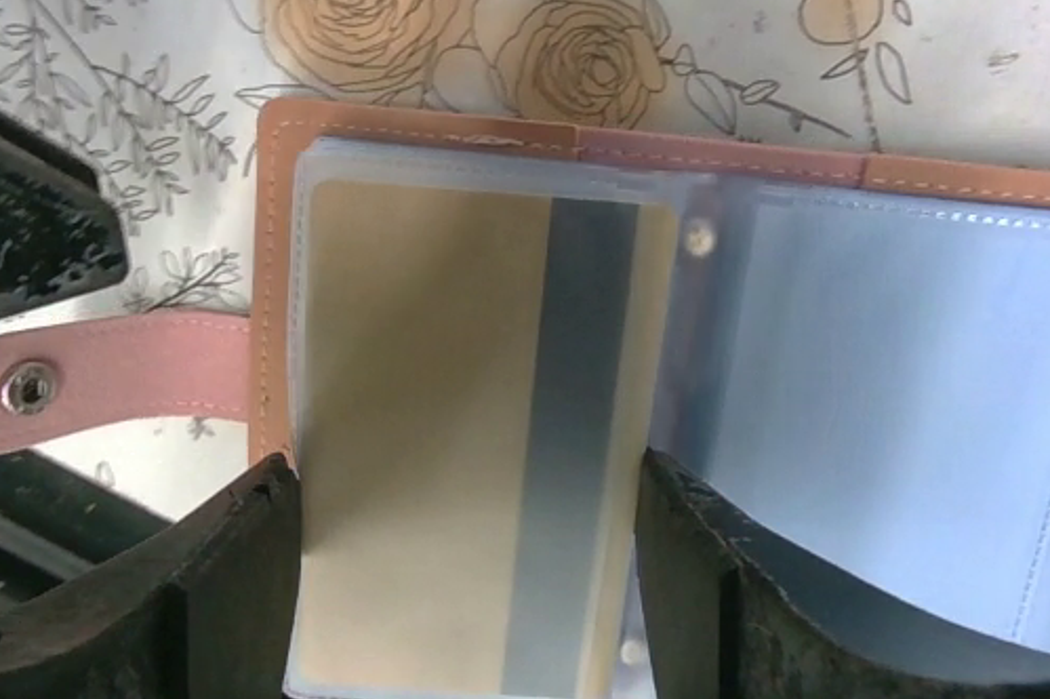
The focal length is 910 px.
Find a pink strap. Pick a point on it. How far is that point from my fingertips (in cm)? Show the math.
Where the fingertips would meet: at (468, 476), depth ≈ 14.9 cm
Pink strap: at (139, 365), depth ≈ 16.7 cm
Forward = object depth - fingertip depth = 16.7 - 14.9 = 1.8 cm
Right of the fingertips ≈ -6.1 cm
Down from the fingertips ≈ -1.8 cm
Distance = √(forward² + right² + down²) = √(1.8² + (-6.1)² + (-1.8)²) = 6.6 cm
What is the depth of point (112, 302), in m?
0.181
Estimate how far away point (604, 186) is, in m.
0.127
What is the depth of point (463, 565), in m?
0.144
